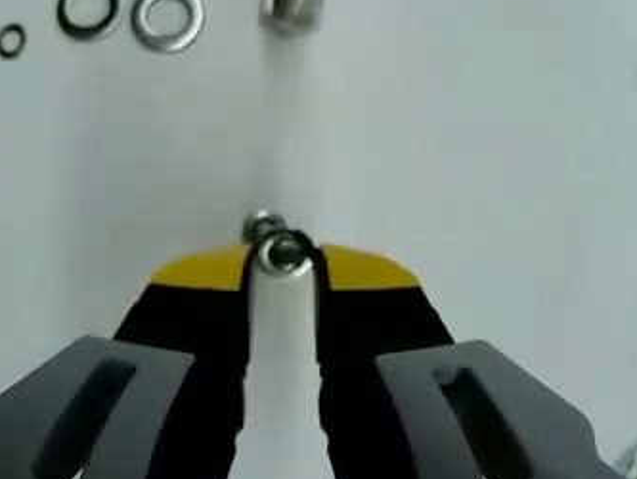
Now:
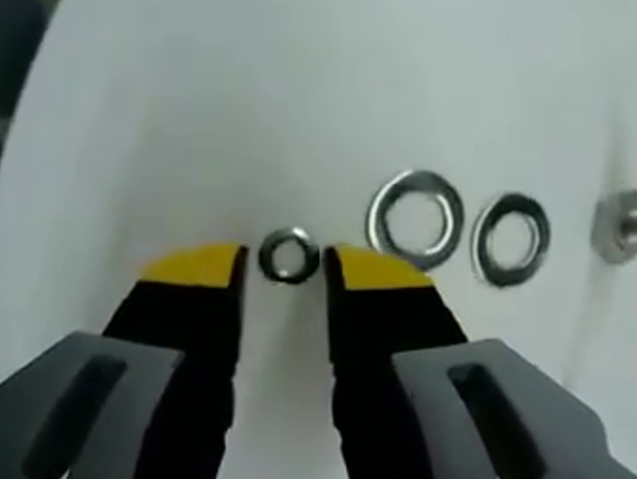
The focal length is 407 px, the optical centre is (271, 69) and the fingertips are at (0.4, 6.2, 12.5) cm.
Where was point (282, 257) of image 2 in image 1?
[7, 40]
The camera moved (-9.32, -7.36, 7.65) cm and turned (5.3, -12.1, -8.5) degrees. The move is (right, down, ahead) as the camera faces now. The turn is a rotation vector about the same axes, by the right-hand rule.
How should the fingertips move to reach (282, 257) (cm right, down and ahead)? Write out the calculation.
Same point in image 1: (7, 40)
Lens distortion: too large to triangulate
Depth ≈ 12.1 cm
Right of the camera ≈ 0.4 cm
Down from the camera ≈ 6.0 cm
Offset = (right, down, depth) - fingertips = (0.4, 6.0, 12.1) - (0.4, 6.2, 12.5) = (0.0, -0.2, -0.4) cm
Between the fingers? yes
